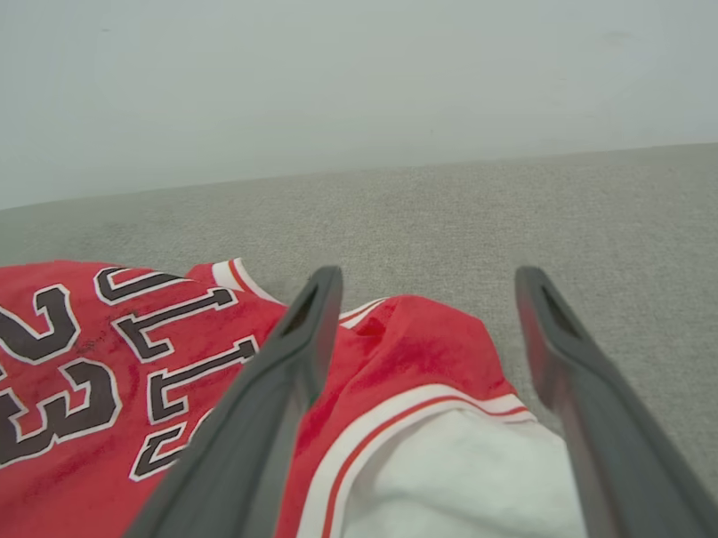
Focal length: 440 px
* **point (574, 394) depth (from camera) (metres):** 0.072
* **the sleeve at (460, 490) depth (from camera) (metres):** 0.157
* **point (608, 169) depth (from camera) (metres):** 0.359
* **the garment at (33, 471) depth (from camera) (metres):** 0.242
